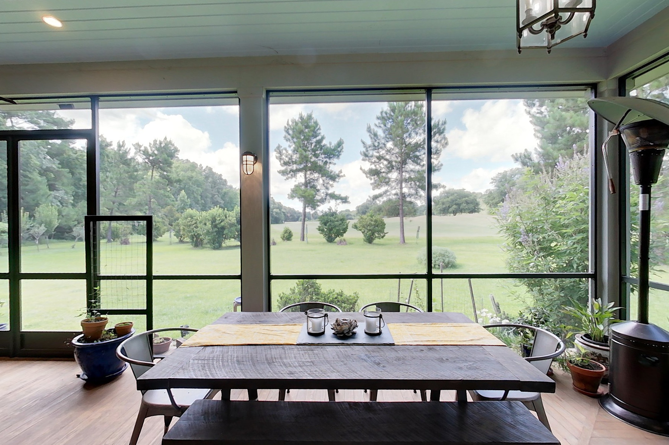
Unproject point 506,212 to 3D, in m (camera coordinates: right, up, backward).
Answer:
(1.86, 0.11, -3.12)

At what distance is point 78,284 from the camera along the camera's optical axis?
3.27m

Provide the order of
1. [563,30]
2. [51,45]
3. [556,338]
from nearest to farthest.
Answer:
[563,30]
[556,338]
[51,45]

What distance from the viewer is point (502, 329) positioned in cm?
312

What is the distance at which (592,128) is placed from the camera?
3.05 metres

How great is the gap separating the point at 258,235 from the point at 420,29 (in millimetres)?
2492

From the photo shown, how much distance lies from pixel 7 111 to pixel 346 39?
3.90 m

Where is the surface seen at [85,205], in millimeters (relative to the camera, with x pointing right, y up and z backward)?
(-2830, 192, -3270)

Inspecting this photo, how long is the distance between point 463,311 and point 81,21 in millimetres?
4536

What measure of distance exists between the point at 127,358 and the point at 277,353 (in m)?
0.86

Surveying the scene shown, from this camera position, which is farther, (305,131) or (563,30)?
(305,131)

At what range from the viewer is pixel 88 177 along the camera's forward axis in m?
3.22

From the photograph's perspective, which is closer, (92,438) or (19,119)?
(92,438)

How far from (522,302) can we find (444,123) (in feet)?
6.99

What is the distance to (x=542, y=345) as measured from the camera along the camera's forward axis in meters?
1.87

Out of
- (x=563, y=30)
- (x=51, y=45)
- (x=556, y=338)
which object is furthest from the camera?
(x=51, y=45)

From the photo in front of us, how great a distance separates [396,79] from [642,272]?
8.81 ft

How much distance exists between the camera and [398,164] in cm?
313

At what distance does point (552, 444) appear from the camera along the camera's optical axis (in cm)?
125

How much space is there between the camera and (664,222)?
2529mm

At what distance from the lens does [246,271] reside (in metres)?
3.03

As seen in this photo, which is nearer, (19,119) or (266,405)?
(266,405)

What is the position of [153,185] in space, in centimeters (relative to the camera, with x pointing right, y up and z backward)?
(-204, 42, -324)
